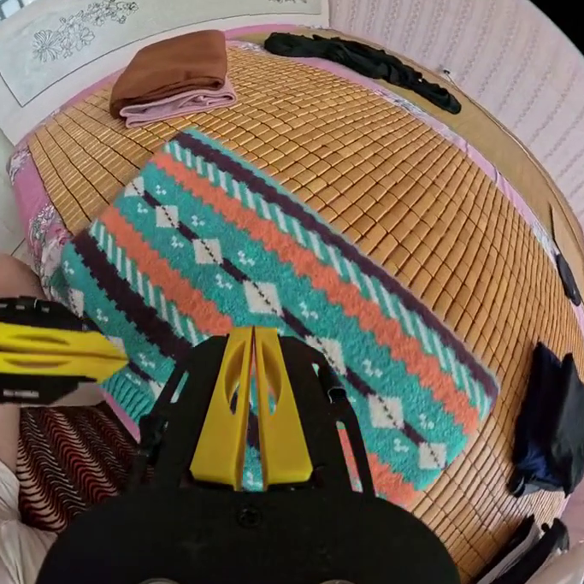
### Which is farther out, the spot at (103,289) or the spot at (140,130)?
spot at (140,130)

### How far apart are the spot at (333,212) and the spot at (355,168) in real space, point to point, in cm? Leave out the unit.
14

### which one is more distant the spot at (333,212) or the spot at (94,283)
spot at (333,212)

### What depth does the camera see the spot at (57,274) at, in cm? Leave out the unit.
26

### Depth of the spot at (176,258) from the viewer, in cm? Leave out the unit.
28

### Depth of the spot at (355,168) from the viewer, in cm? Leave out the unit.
45

